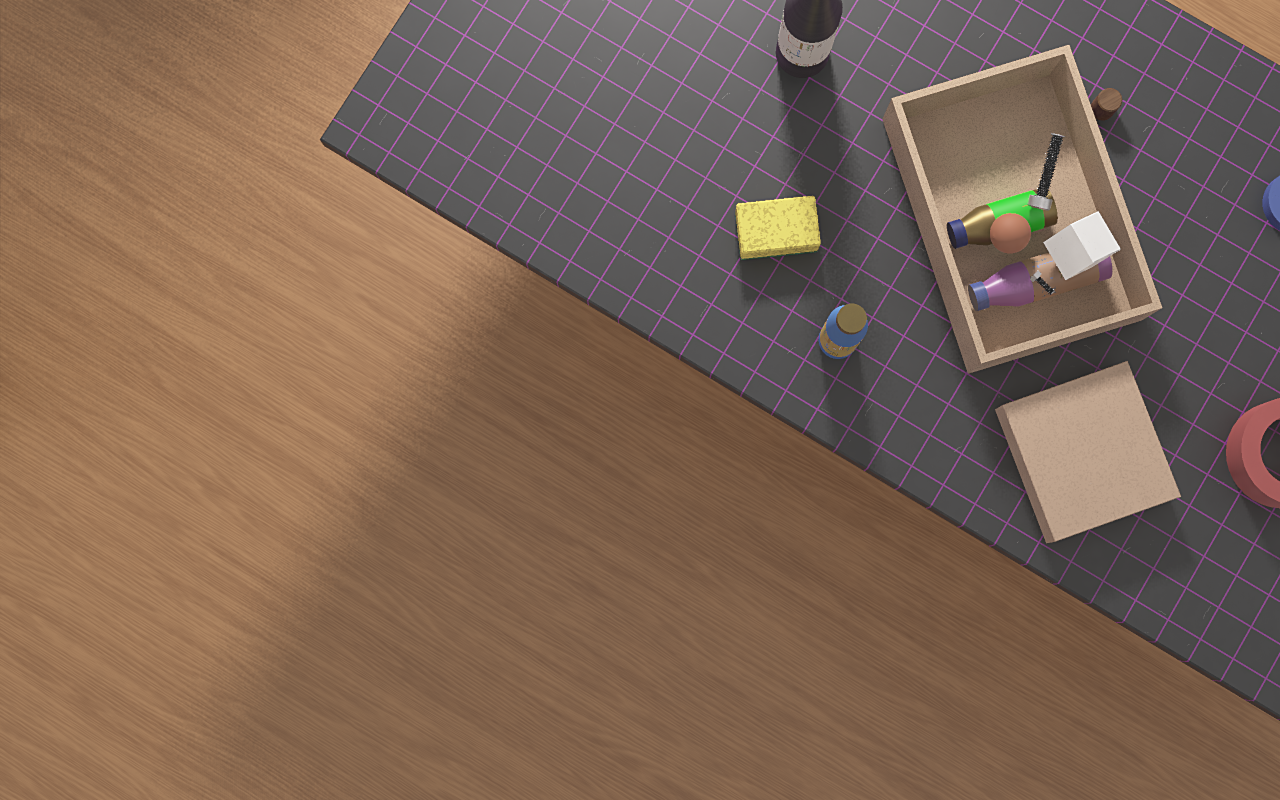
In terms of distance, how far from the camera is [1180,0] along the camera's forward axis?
2.511m

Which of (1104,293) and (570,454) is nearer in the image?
(1104,293)

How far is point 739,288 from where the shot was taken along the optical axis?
72.25 inches

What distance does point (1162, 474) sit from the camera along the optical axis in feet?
5.783

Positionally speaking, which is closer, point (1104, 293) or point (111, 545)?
point (1104, 293)

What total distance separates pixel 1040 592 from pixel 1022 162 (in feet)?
2.582

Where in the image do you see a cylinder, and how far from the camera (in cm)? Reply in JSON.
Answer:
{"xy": [1106, 103], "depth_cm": 182.2}

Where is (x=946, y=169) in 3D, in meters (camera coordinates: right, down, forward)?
(0.339, -0.255, 1.847)

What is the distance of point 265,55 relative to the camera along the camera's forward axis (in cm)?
251.5

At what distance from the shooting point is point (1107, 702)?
7.802ft

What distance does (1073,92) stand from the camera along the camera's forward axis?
1.797 m

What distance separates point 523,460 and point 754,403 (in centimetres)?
67.1

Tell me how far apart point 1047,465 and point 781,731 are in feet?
2.521

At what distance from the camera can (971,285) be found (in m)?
1.798

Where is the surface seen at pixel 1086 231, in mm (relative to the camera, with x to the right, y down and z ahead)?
(464, -175, 1733)

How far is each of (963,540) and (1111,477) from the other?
65.9 cm

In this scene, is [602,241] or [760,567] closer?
[602,241]

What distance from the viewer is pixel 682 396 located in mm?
2441
